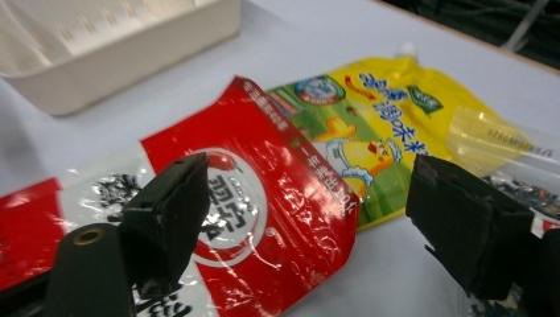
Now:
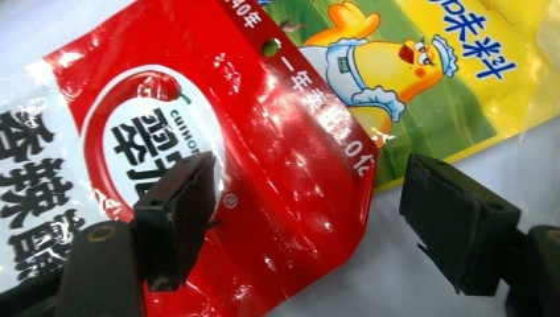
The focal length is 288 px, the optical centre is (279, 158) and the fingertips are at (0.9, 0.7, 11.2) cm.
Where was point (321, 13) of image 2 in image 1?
[322, 123]
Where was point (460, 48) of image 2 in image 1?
[402, 146]
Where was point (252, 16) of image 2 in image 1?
[283, 123]
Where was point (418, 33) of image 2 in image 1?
[378, 137]
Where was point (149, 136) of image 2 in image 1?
[213, 192]
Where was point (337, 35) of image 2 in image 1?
[332, 135]
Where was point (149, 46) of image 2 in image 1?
[213, 136]
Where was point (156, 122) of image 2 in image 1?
[218, 183]
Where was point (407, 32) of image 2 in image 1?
[372, 136]
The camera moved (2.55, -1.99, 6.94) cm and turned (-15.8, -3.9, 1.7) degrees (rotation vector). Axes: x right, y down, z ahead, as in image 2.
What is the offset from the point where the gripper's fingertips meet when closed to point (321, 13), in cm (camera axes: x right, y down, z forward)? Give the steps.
Same point in image 1: (322, 123)
Lens distortion: small
Without the rotation = (322, 123) rotated by (15.8, 3.9, -1.7) degrees = (344, 35)
Disparity in x = 344 - 321 = 23 px
Pixels from centre = 344 - 279 = 65 px
Depth = (focal length * move right - pixels from centre * move ahead) / disparity = (288 * 2.55 - 65 * 6.94) / 23 = (734.4 - 451.1) / 23 = 283.3 / 23 = 12.3 cm
Right of the camera = (x - centre x) * depth / focal length = (321 - 279) * 12.3 / 288 = 1.8 cm
Down from the camera = (y - centre y) * depth / focal length = (13 - 158) * 12.3 / 288 = -6.2 cm
From the fingertips = (right, down, depth) - fingertips = (1.8, -6.2, 12.3) - (0.9, 0.7, 11.2) = (0.9, -6.9, 1.1) cm
Between the fingers? no
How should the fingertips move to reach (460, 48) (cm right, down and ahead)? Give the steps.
Same point in image 1: (402, 146)
Lens distortion: small
Without the rotation = (402, 146) rotated by (15.8, 3.9, -1.7) degrees = (432, 57)
Disparity in x = 432 - 460 = -28 px
Pixels from centre = 432 - 279 = 153 px
Depth = (focal length * move right - pixels from centre * move ahead) / disparity = (288 * 2.55 - 153 * 6.94) / (-28) = (734.4 - 1061.82) / (-28) = -327.42 / (-28) = 11.7 cm
Right of the camera = (x - centre x) * depth / focal length = (460 - 279) * 11.7 / 288 = 7.4 cm
Down from the camera = (y - centre y) * depth / focal length = (48 - 158) * 11.7 / 288 = -4.5 cm
From the fingertips = (right, down, depth) - fingertips = (7.4, -4.5, 11.7) - (0.9, 0.7, 11.2) = (6.5, -5.2, 0.5) cm
Between the fingers? no
